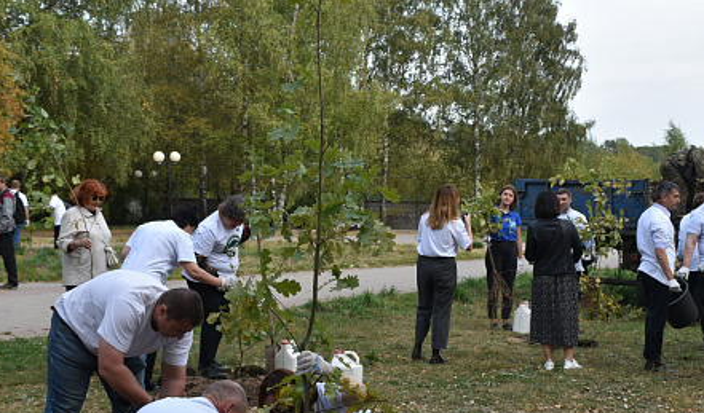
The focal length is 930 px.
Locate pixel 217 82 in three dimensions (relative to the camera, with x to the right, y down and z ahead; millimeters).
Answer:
(-5600, -5197, 39403)

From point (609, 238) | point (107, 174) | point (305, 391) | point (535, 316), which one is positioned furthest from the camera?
point (107, 174)

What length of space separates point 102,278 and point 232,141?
3502 centimetres

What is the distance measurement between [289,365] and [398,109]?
36823mm

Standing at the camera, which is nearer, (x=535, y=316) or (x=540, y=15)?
(x=535, y=316)

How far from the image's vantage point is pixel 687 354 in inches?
398

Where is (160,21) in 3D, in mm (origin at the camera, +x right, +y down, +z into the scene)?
(-8265, -7986, 40881)

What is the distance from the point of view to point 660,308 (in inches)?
353

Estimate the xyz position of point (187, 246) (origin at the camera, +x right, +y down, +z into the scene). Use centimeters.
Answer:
(-127, 31, 726)

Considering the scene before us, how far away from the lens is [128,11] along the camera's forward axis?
35950 mm

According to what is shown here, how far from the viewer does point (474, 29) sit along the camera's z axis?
4183 cm

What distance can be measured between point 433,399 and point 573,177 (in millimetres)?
8135

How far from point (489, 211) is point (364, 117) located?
23.6 m

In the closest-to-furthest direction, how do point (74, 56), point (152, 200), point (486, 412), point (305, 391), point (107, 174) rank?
point (305, 391), point (486, 412), point (74, 56), point (107, 174), point (152, 200)

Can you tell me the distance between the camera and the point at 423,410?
721 cm

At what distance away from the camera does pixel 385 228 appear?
12.4ft

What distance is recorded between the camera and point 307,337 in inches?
154

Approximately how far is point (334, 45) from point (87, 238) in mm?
27638

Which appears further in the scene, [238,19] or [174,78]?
[174,78]

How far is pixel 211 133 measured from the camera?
1558 inches

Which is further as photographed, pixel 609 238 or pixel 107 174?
pixel 107 174

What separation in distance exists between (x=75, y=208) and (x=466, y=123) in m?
36.6

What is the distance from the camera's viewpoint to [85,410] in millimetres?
7130
